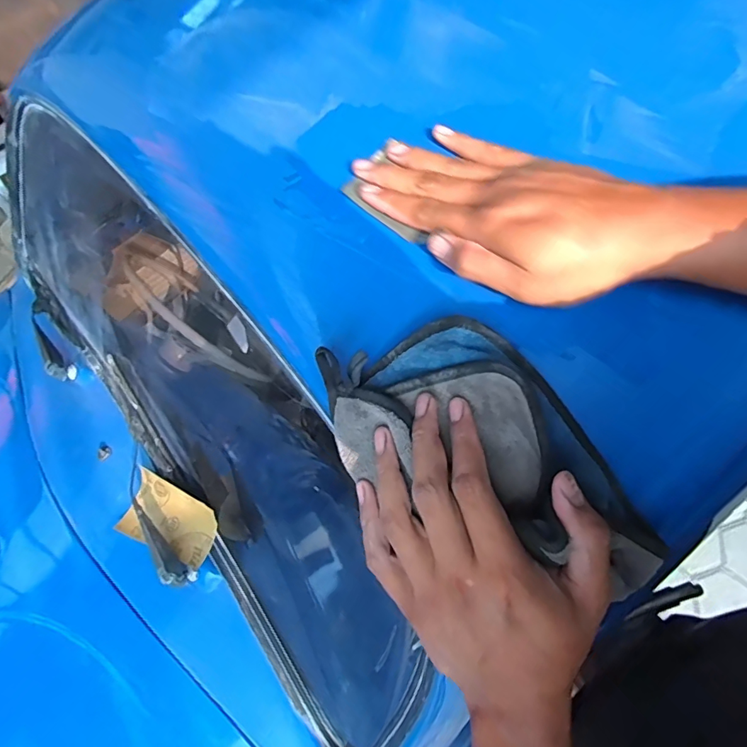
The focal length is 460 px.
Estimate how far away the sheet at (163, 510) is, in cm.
61.8
